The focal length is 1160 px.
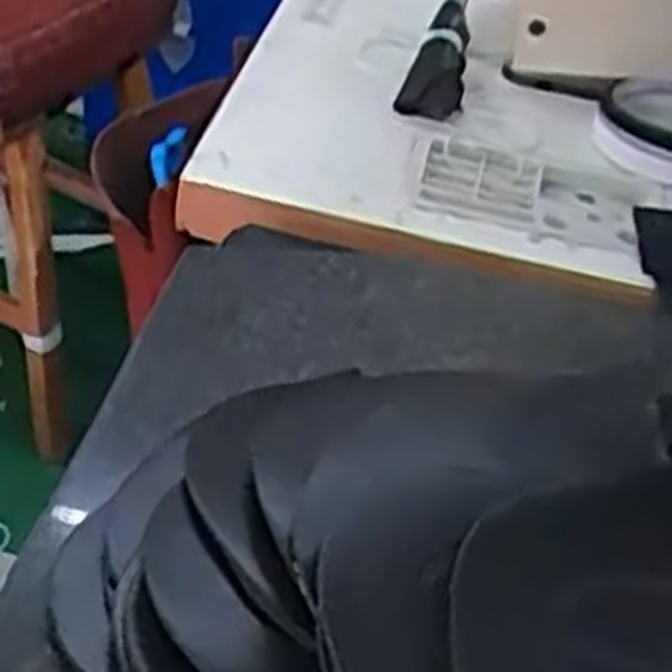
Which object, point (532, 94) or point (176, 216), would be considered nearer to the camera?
point (176, 216)

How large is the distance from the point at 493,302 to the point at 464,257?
0.054 meters

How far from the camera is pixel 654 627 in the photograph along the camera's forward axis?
1.281 ft

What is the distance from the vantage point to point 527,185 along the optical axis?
29.49 inches

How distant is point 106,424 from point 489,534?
0.198m

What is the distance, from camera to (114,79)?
144.7 centimetres

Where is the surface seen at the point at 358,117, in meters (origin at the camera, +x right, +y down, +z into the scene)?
(0.013, -0.145, 0.822)

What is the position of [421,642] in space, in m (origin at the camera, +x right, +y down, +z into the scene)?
(0.027, 0.096, 0.360)

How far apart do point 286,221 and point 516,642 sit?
0.365 m

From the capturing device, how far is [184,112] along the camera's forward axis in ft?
2.828

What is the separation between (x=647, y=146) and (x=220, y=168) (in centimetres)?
27.0

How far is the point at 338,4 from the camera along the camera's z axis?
92.9 centimetres

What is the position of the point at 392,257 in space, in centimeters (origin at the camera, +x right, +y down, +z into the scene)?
(2.9, -4.1, 64.9)

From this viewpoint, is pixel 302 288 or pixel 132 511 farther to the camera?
pixel 302 288

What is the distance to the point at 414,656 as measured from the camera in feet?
1.165

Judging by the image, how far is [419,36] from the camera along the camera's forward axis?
84.8 centimetres

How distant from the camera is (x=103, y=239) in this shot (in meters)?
1.675

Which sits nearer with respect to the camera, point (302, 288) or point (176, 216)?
point (302, 288)

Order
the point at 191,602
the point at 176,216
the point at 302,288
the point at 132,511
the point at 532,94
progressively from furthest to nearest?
the point at 532,94, the point at 176,216, the point at 302,288, the point at 132,511, the point at 191,602

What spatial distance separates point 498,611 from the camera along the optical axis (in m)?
0.370

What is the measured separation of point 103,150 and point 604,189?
338 mm

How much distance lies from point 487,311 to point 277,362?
0.126 meters

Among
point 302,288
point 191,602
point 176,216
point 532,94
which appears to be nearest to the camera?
point 191,602
